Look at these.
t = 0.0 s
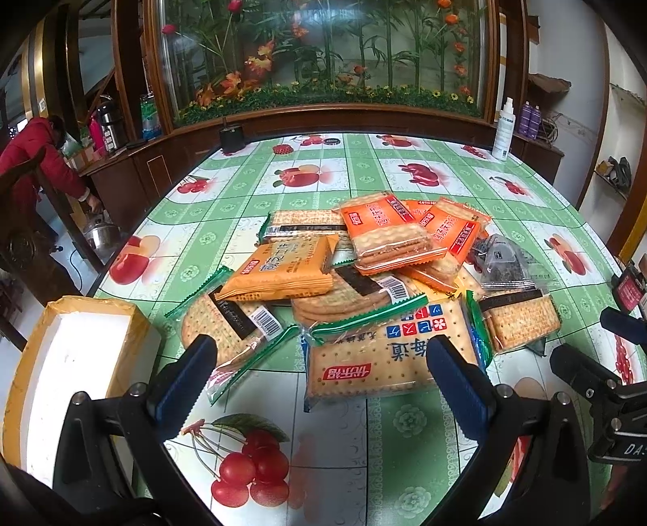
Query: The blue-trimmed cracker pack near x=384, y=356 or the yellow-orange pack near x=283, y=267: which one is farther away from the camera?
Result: Between the yellow-orange pack near x=283, y=267 and the blue-trimmed cracker pack near x=384, y=356, the one that lies farther from the camera is the yellow-orange pack.
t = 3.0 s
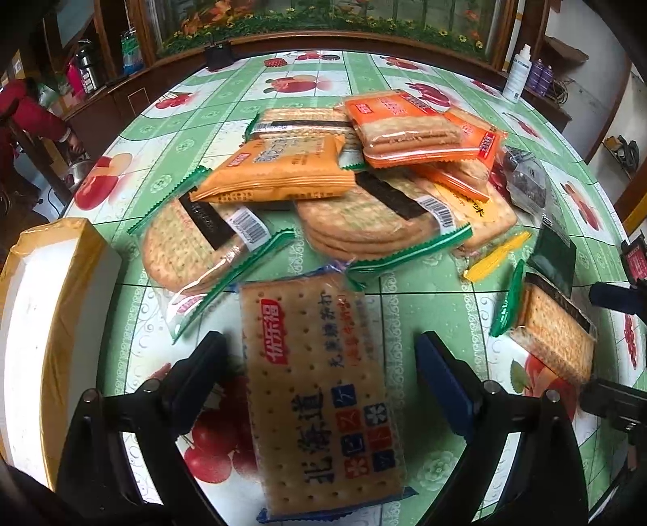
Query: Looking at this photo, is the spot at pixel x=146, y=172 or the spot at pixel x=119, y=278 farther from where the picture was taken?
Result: Given the spot at pixel x=146, y=172 and the spot at pixel x=119, y=278, the farther one from the lens is the spot at pixel x=146, y=172.
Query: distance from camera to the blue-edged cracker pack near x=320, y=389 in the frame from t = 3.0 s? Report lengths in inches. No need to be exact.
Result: The blue-edged cracker pack near x=320, y=389 in the frame from t = 3.0 s appears at a camera distance of 3 in.
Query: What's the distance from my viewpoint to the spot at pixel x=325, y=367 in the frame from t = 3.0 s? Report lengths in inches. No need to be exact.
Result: By my estimate, the spot at pixel x=325, y=367 in the frame from t = 3.0 s is 4 in from the camera.
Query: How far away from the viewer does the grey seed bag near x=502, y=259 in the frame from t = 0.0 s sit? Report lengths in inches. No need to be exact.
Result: Along the camera's viewing axis, the grey seed bag near x=502, y=259 in the frame from t = 0.0 s is 7 in out.
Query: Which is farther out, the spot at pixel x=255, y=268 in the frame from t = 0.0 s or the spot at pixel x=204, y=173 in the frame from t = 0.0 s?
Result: Comparing the spot at pixel x=255, y=268 in the frame from t = 0.0 s with the spot at pixel x=204, y=173 in the frame from t = 0.0 s, the object at greater depth is the spot at pixel x=204, y=173 in the frame from t = 0.0 s.
